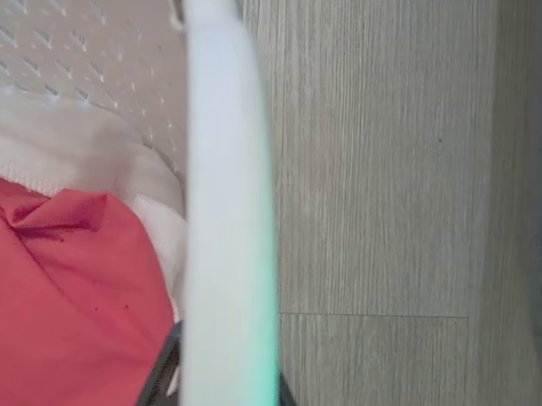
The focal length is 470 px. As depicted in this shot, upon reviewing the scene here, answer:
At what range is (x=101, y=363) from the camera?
0.162 metres

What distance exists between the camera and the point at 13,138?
17.6 cm

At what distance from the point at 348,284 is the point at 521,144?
0.476 feet

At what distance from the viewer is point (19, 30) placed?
159 mm

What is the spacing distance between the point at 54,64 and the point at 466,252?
0.276 metres

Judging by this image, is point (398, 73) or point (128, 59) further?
point (398, 73)

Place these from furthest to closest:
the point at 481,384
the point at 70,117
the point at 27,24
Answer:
the point at 481,384 > the point at 70,117 > the point at 27,24

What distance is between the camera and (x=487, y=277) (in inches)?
12.87

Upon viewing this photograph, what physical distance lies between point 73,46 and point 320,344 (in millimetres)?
245

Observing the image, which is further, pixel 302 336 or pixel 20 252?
pixel 302 336

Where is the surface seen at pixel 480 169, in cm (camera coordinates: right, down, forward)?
(13.7, -2.1, 33.5)

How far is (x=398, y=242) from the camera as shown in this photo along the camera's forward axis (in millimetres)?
331

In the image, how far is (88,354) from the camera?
6.36 inches

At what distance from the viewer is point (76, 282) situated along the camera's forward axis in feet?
0.568

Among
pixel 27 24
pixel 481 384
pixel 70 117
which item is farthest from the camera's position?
pixel 481 384

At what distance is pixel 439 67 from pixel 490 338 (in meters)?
0.187

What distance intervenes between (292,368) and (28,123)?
233 mm

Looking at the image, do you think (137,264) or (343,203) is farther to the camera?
(343,203)

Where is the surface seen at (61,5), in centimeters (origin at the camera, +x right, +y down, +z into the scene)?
(-6.6, -6.3, 14.7)

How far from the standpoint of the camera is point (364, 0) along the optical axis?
14.05 inches

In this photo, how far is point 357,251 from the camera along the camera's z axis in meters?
0.331

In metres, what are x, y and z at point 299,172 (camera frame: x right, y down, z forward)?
(0.019, -0.021, 0.340)
